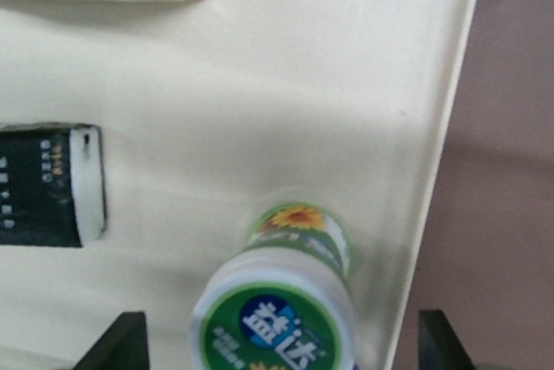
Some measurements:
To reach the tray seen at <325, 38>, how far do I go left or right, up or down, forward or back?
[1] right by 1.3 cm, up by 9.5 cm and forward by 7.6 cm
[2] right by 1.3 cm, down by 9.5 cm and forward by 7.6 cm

[1]

